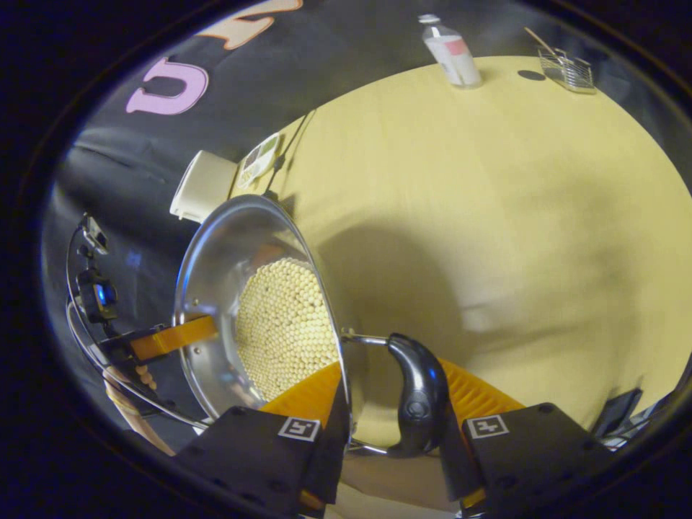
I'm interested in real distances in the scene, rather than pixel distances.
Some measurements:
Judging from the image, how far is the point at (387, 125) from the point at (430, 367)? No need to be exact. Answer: My estimate is 40 cm.
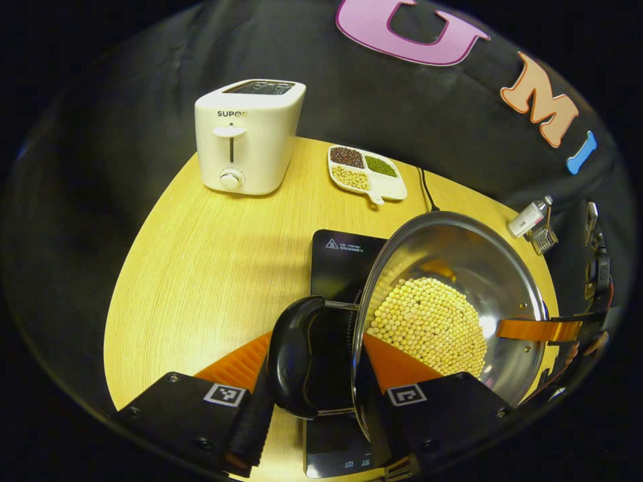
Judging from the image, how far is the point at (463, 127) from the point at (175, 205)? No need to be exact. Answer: My estimate is 62 cm.
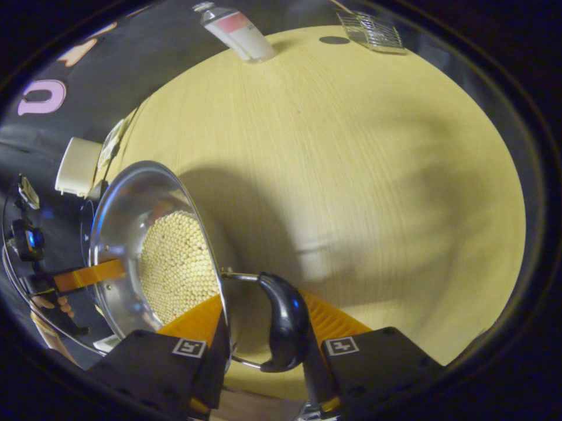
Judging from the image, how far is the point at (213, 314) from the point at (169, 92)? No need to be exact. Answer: My estimate is 51 cm.
